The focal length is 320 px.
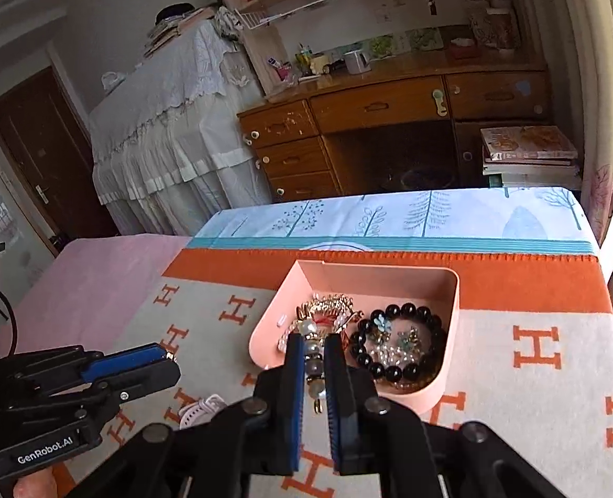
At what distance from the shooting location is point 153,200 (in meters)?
1.745

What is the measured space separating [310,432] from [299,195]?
1.246 m

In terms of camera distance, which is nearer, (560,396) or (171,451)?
(171,451)

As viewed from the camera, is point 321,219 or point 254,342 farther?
point 321,219

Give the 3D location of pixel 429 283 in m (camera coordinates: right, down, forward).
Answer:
(0.117, 0.032, 0.288)

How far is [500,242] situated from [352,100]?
860mm

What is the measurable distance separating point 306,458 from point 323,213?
1.206 feet

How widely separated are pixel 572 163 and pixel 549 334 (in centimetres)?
61.9

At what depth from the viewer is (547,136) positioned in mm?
628

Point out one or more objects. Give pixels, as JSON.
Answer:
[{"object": "pearl pin", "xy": [312, 369]}]

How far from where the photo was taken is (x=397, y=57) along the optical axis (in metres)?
1.171

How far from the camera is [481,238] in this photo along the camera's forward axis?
34.3 cm

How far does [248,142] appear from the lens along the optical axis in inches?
52.06

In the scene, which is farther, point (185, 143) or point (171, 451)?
point (185, 143)

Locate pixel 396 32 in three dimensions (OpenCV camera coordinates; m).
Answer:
(0.409, -1.004, 1.189)

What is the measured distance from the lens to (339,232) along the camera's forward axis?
457mm

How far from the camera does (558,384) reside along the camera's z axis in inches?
7.19

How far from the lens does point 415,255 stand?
14.24 inches
